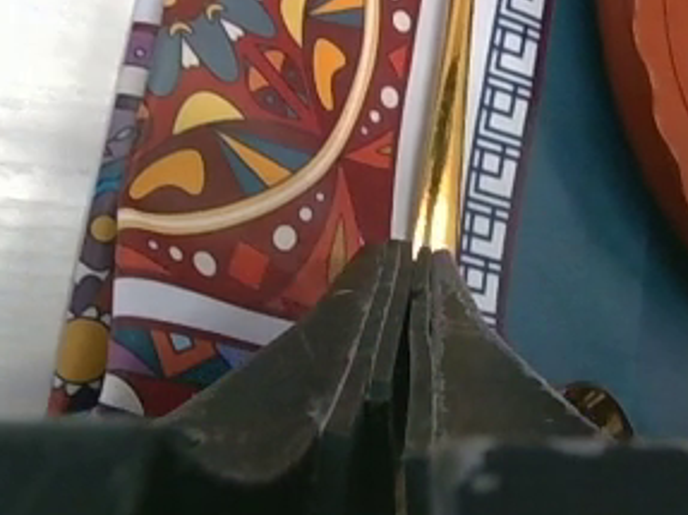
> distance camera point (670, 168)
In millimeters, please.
190 millimeters
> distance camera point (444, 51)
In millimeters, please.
182 millimeters
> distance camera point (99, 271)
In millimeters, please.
155 millimeters
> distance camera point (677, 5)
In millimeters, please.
213 millimeters
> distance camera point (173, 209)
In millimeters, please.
153 millimeters
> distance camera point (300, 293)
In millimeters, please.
163 millimeters
